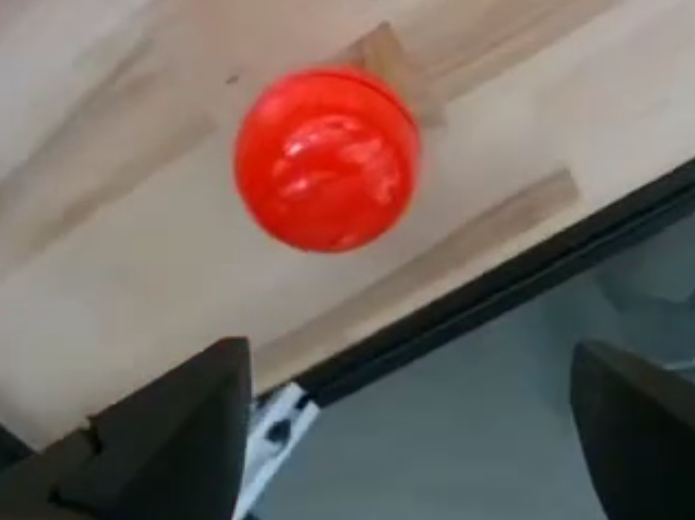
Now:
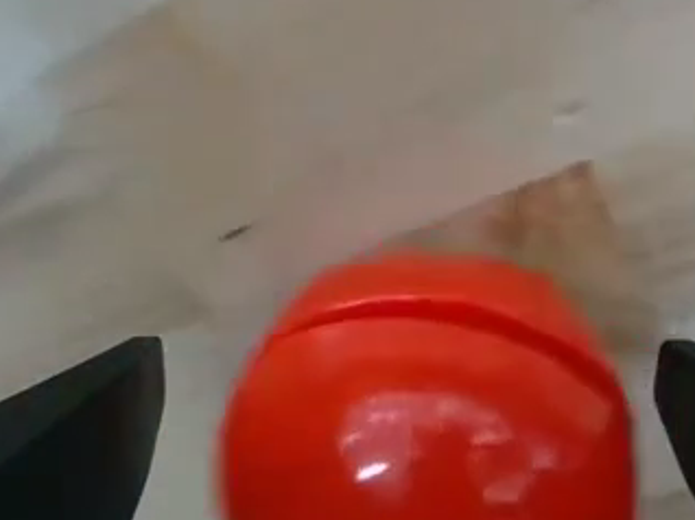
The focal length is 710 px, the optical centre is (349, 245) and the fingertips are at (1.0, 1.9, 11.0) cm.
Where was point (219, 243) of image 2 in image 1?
[222, 84]
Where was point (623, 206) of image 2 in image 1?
[407, 42]
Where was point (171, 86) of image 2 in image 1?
[196, 5]
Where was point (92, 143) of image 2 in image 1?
[160, 39]
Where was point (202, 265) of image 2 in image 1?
[214, 99]
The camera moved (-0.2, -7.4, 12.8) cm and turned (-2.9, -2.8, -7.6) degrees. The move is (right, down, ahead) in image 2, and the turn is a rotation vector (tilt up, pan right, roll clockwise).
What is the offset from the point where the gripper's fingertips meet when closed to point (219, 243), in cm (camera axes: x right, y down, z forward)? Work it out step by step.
Same point in image 1: (222, 84)
Lens distortion: small
Corrected for the turn = (222, 84) rotated by (2.9, 2.8, 7.6) degrees = (281, 34)
Parallax in y = 34 - 243 = -209 px
Pixels from centre = 34 - 245 = -211 px
Depth = (focal length * move down - pixels from centre * move ahead) / parallax = (710 * (-7.4) - (-211) * 12.8) / (-209) = (-5254 - (-2700.8)) / (-209) = -2553.2 / (-209) = 12.2 cm
Right of the camera = (x - centre x) * depth / focal length = (219 - 349) * 12.2 / 710 = -2.2 cm
Down from the camera = (y - centre y) * depth / focal length = (243 - 245) * 12.2 / 710 = 0.0 cm
Offset = (right, down, depth) - fingertips = (-2.2, 0.0, 12.2) - (1.0, 1.9, 11.0) = (-3.2, -1.9, 1.2) cm
Would closing now pinch that exact spot? no
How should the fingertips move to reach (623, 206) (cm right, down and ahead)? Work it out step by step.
Same point in image 1: (407, 42)
Lens distortion: small
Corrected for the turn = (407, 42) rotated by (2.9, 2.8, 7.6) degrees = (473, 13)
Parallax in y = 13 - 206 = -193 px
Pixels from centre = 13 - 245 = -232 px
Depth = (focal length * move down - pixels from centre * move ahead) / parallax = (710 * (-7.4) - (-232) * 12.8) / (-193) = (-5254 - (-2969.6)) / (-193) = -2284.4 / (-193) = 11.8 cm
Right of the camera = (x - centre x) * depth / focal length = (623 - 349) * 11.8 / 710 = 4.6 cm
Down from the camera = (y - centre y) * depth / focal length = (206 - 245) * 11.8 / 710 = -0.6 cm
Offset = (right, down, depth) - fingertips = (4.6, -0.6, 11.8) - (1.0, 1.9, 11.0) = (3.6, -2.5, 0.8) cm
Would closing now pinch that exact spot? no
